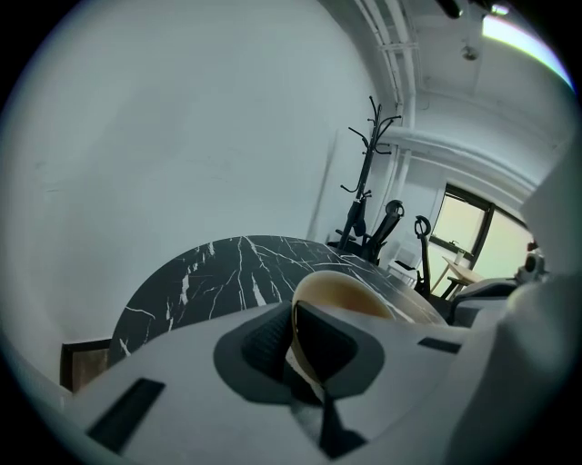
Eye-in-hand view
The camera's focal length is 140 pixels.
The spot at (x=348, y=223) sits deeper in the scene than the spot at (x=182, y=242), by 425mm.
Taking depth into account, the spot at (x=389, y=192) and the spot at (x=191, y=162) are 2142mm apart.
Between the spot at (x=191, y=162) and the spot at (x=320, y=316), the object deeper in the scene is the spot at (x=191, y=162).
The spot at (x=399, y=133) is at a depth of 1229mm.
